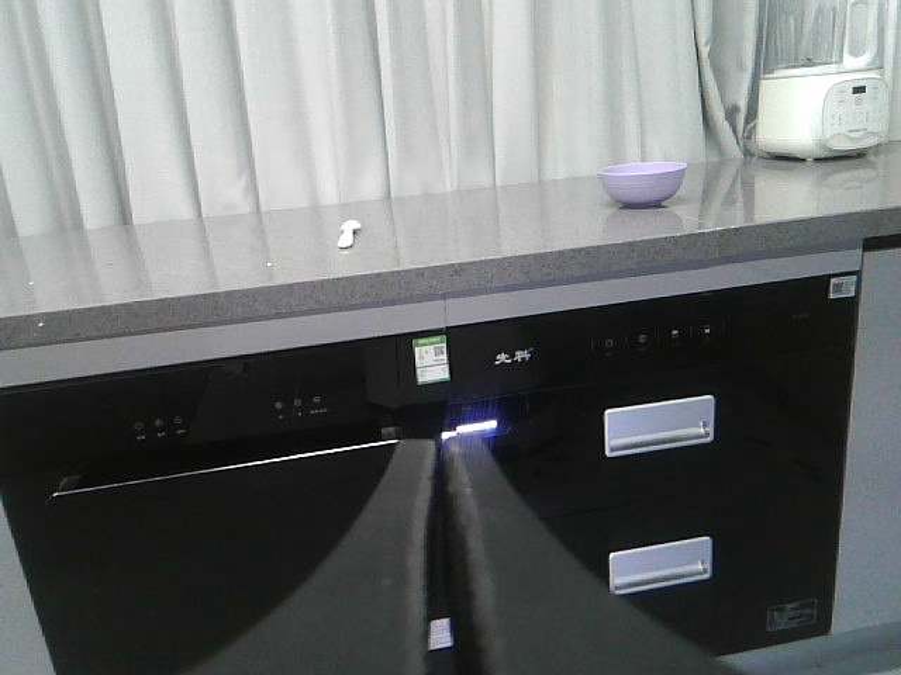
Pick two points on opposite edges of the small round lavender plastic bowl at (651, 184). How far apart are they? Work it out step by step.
True size ≈ 11.4 cm
Edges: (603, 184), (680, 184)
Size in pixels = 680 − 603 = 77 px
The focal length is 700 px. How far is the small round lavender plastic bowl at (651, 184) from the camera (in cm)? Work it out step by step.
Distance from the camera = focal length × true size ÷ size in pixels = 700 × 11.4 ÷ 77 = 103.6 cm
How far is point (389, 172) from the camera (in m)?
1.452
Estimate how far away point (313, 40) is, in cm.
135.5
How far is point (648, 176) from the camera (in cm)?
105.0
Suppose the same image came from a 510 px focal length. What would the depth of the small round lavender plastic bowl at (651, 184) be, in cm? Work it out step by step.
Distance from the camera = focal length × true size ÷ size in pixels = 510 × 11.4 ÷ 77 = 75.5 cm
